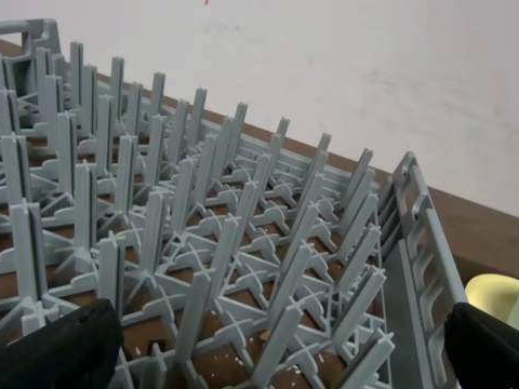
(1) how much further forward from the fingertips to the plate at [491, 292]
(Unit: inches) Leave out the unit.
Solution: 9.1
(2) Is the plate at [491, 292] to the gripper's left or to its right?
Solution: right
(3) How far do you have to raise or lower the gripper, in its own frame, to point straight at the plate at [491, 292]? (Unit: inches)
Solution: down by 7.7
